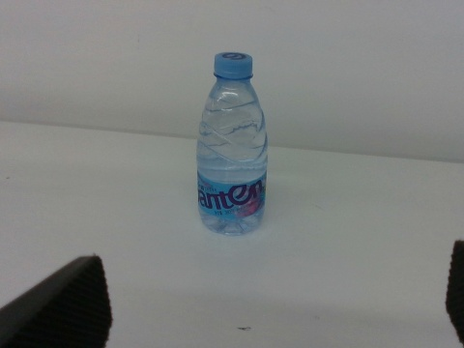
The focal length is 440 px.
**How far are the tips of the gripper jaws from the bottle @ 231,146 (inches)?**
9.8

